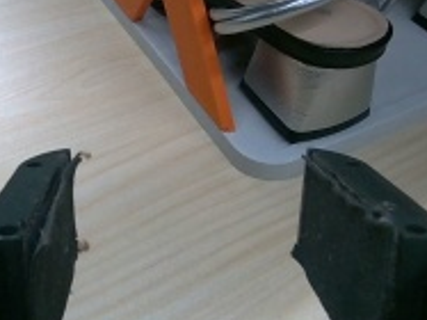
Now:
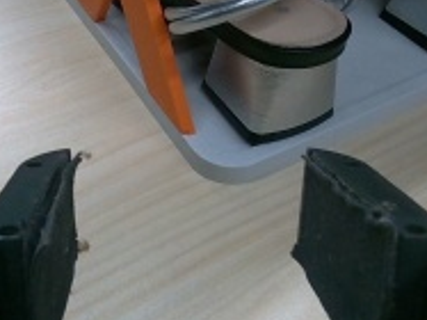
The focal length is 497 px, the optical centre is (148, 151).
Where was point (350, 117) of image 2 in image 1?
[386, 117]
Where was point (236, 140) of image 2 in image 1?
[274, 138]
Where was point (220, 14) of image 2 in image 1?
[269, 16]
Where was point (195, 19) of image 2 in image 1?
[244, 19]
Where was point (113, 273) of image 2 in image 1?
[158, 264]
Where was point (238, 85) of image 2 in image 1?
[278, 85]
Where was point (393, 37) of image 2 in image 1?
[426, 40]
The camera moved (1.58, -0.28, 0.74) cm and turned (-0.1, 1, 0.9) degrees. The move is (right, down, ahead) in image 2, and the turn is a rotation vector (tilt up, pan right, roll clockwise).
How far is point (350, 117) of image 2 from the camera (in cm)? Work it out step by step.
In image 1: (386, 117)
Lens distortion: small
Without the rotation = (386, 117) rotated by (0.1, -1, -0.9) degrees = (375, 113)
Shift in x = 375 − 350 = 25 px
Pixels from centre = 375 − 148 = 227 px
Depth = (focal length × move right − pixels from centre × move ahead) ÷ shift = (497 × 1.58 − 227 × 0.74) ÷ 25 = (785.26 − 167.98) ÷ 25 = 617.28 ÷ 25 = 24.7 cm
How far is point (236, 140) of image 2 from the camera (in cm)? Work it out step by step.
In image 1: (274, 138)
Lens distortion: small
Without the rotation = (274, 138) rotated by (0.1, -1, -0.9) degrees = (265, 135)
Shift in x = 265 − 236 = 29 px
Pixels from centre = 265 − 148 = 117 px
Depth = (focal length × move right − pixels from centre × move ahead) ÷ shift = (497 × 1.58 − 117 × 0.74) ÷ 29 = (785.26 − 86.58) ÷ 29 = 698.68 ÷ 29 = 24.1 cm
